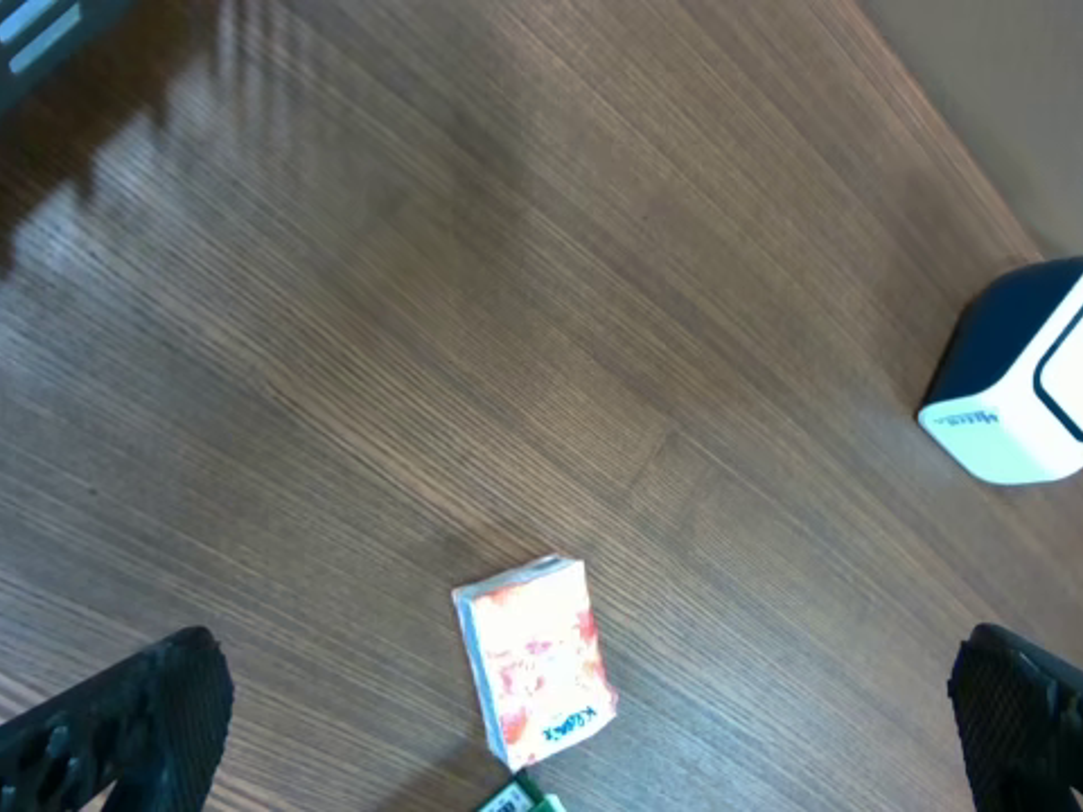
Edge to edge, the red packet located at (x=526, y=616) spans 5.2 cm.
